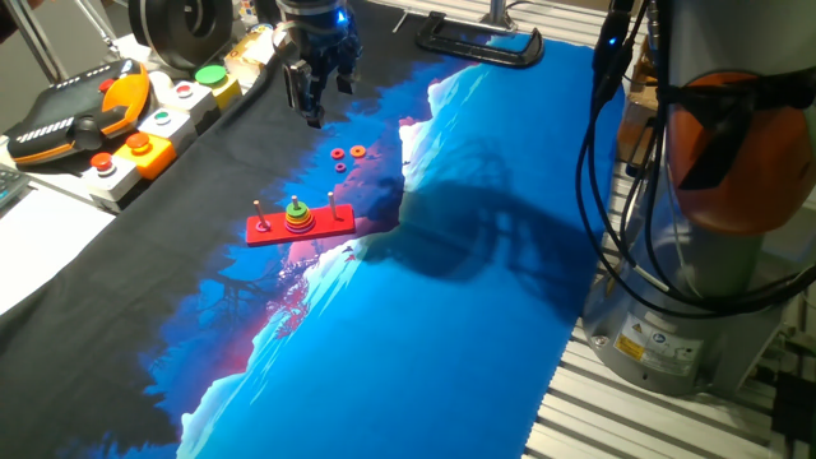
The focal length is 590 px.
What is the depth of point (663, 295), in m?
0.679
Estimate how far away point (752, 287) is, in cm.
66.4
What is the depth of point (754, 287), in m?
0.665
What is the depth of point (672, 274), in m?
0.669
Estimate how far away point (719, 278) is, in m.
0.655
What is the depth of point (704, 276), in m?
0.658
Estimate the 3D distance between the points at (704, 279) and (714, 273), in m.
0.013
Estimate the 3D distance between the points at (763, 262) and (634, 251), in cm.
13.6
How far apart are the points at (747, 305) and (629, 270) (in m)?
0.133
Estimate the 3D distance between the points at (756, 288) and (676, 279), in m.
0.093
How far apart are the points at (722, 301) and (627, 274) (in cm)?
10.5
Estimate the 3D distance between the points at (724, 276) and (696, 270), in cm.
3.0
